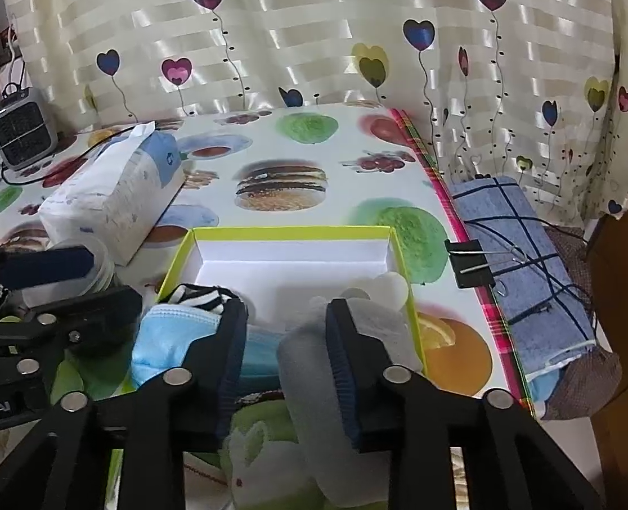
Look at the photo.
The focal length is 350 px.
> Of point 198,41 and point 120,306, is the latter farther from the camera?
no
> Where along the depth axis is point 445,404, counting from the camera? Say it as you would aloud.
eight centimetres
> How far is point 359,236 from where the picture was taken? Say it as you would aloud.
twenty-five centimetres
> Point 463,240 or point 98,51: which one is farther away from the camera?
point 98,51
> how far is point 463,240 from point 438,13 in real life
Say it as you would aloud.
thirty-four centimetres
> How far back from the lens is point 438,13? Say it as you would aloud.
thirty-eight centimetres
